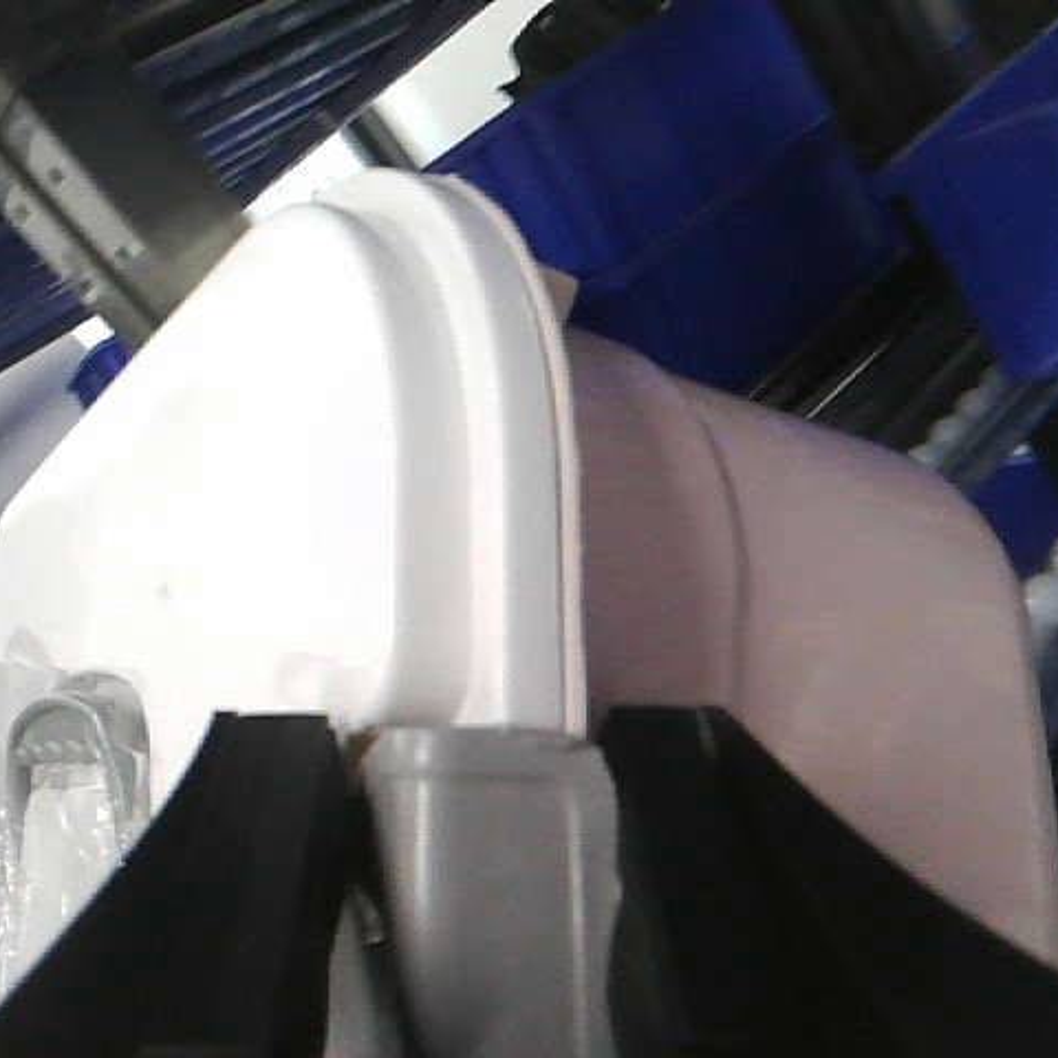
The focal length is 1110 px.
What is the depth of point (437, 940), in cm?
9.4
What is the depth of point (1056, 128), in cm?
59.9
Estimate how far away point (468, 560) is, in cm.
12.0
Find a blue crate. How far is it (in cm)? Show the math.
Location: (682, 175)
Edges: (583, 62), (788, 349)
Size in the image = √((788 - 583)² + (349 - 62)²) = 353 px
Real size ≈ 28.8 cm
Distance from the camera = focal length · real size / size in the image = 1110 · 28.8 / 353 = 90.6 cm
